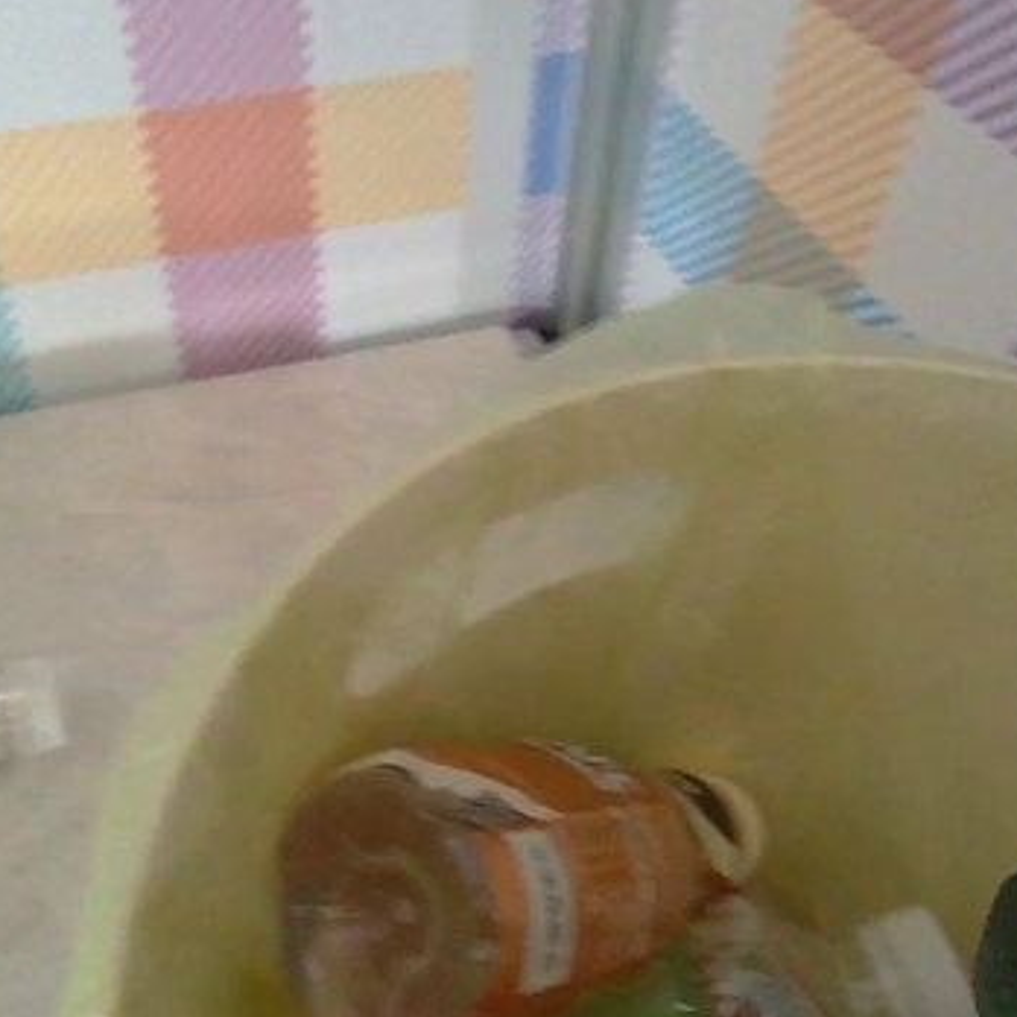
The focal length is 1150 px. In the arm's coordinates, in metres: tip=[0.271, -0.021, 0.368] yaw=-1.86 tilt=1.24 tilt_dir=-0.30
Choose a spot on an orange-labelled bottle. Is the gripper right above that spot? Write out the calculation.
Orange-labelled bottle: pixel (509, 901)
Going straight down, the gripper lands: below the image
Error right in the image ≈ 0.021 m
Error up in the image ≈ 0.052 m
Image right, in the arm's axes = (cos(yaw), sin(yaw)) = (cos(-1.86), sin(-1.86)) = (-0.285, -0.958)
Image up, in the arm's axes = (-sin(yaw), cos(yaw)) = (0.958, -0.285)
Move = error right × image right + error up × image up = 0.021 × (-0.285, -0.958) + 0.052 × (0.958, -0.285) = (0.044, -0.035) m
Target = tip + move = (0.271, -0.021) + (0.044, -0.035) = (0.315, -0.056) m
Distance to move = √(0.044² + (-0.035)²) = 0.056 m
Lined up (within 0.02 m)? 0.056 ≥ 0.02, so no
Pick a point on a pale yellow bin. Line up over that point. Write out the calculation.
Pale yellow bin: pixel (436, 492)
Going straight down, the gripper lands: below the image
Error right in the image ≈ 0.008 m
Error up in the image ≈ 0.115 m
Image right, in the arm's axes = (cos(yaw), sin(yaw)) = (cos(-1.86), sin(-1.86)) = (-0.285, -0.958)
Image up, in the arm's axes = (-sin(yaw), cos(yaw)) = (0.958, -0.285)
Move = error right × image right + error up × image up = 0.008 × (-0.285, -0.958) + 0.115 × (0.958, -0.285) = (0.108, -0.040) m
Target = tip + move = (0.271, -0.021) + (0.108, -0.040) = (0.379, -0.061) m
Distance to move = √(0.108² + (-0.040)²) = 0.115 m
Lined up already (within 0.02 m)? 0.115 ≥ 0.02, so no
